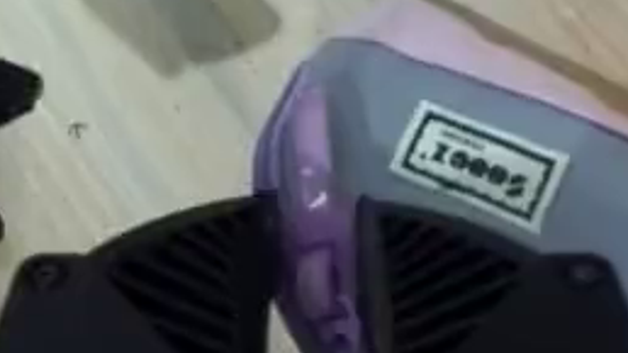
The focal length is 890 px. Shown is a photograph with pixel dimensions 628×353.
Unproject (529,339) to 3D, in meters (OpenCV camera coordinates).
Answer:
(0.033, 0.025, 0.139)

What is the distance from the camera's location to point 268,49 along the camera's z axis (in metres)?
0.295

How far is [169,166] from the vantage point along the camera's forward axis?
0.331 meters

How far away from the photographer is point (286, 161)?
218mm

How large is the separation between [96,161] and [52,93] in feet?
0.104

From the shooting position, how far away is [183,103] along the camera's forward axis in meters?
0.318

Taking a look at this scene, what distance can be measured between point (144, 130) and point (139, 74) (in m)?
0.022

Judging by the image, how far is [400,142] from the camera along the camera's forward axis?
0.228m

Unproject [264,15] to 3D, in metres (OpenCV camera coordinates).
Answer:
(-0.017, -0.053, 0.291)

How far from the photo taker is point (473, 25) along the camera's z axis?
25.7 cm

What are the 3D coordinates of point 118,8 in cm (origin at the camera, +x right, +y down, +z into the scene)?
(-7.0, -6.0, 31.7)

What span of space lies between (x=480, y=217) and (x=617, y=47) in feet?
0.217

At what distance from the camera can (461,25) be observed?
252 mm

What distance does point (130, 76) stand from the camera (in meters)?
0.325

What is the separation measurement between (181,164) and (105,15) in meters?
0.061

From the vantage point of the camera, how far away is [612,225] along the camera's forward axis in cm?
21.7

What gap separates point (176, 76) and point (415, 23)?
10.2 centimetres
